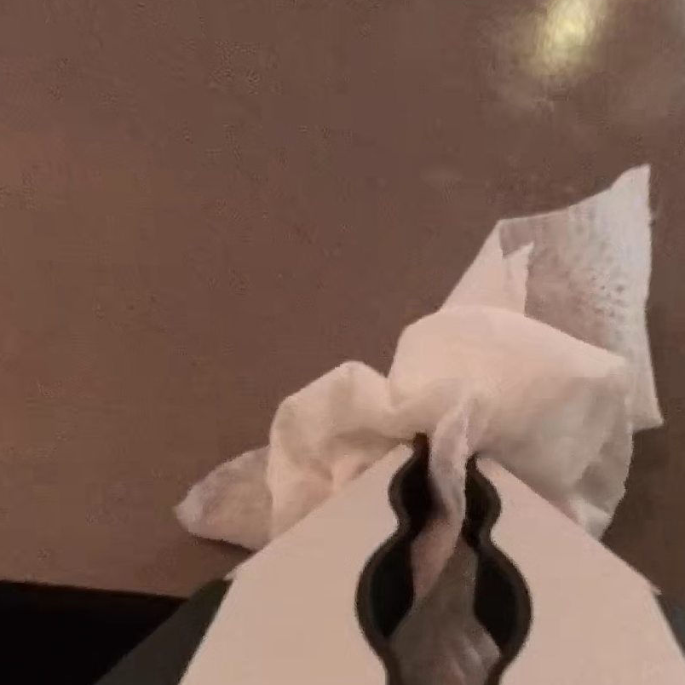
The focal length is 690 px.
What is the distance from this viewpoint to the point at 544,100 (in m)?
0.22

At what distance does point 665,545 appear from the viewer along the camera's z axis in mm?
154

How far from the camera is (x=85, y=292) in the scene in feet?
0.52

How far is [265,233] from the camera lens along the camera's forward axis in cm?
17.4

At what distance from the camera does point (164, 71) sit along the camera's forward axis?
189mm

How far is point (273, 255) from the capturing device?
172mm

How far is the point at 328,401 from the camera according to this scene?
139mm

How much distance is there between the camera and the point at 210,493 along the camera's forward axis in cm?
13.9

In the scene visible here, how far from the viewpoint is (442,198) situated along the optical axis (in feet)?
0.62
